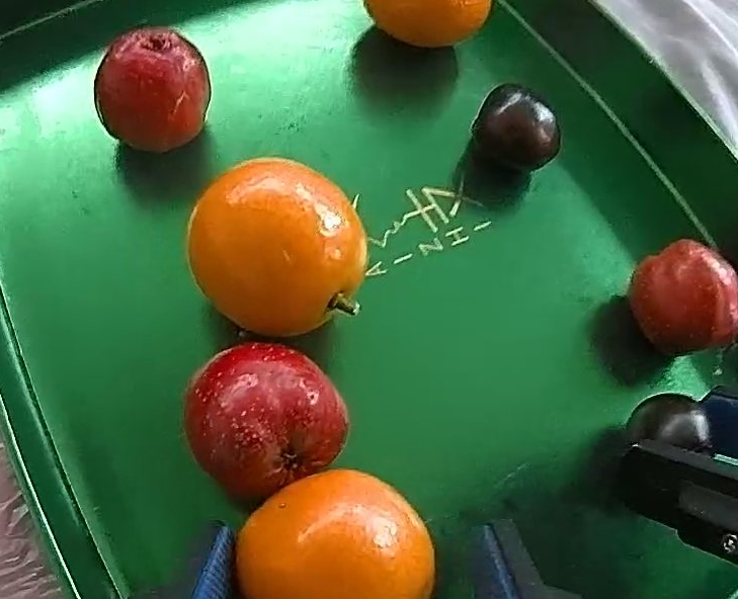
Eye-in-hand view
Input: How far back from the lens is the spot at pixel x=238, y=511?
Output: Roughly 5.3 inches.
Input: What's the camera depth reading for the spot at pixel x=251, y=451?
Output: Roughly 4.5 inches.
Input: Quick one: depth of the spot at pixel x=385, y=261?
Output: Roughly 6.7 inches.
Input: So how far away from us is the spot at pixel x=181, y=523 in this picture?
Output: Roughly 5.2 inches.
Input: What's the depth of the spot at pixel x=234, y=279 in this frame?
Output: Roughly 5.2 inches.
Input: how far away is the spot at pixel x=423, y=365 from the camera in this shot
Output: Roughly 6.2 inches.
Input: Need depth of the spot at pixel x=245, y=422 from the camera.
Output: Roughly 4.6 inches.
